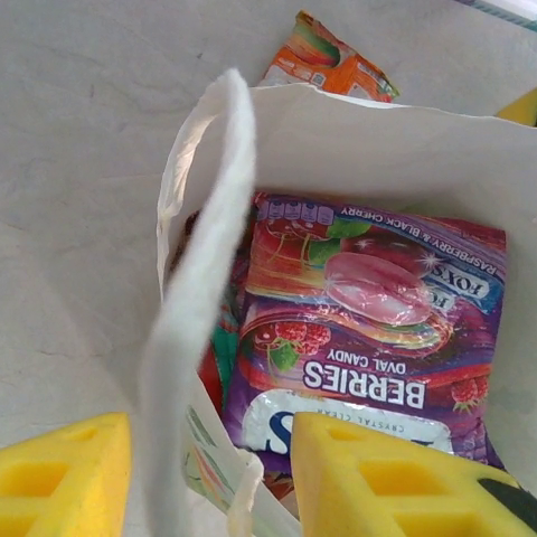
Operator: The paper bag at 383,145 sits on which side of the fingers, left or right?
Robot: right
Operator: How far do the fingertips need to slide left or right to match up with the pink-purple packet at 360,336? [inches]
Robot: right: 3
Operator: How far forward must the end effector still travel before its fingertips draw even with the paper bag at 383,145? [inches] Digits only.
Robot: 5
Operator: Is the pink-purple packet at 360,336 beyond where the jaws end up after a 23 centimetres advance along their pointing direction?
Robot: No.
